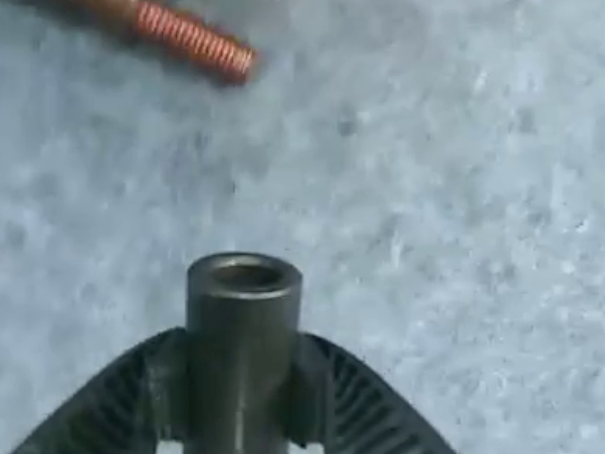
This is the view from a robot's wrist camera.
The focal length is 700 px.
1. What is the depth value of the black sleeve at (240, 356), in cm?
11.1
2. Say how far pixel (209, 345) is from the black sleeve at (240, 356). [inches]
0.2
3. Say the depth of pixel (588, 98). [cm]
17.5
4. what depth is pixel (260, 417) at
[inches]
4.5
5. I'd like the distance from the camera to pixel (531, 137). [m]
0.173
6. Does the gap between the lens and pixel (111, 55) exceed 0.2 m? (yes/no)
No
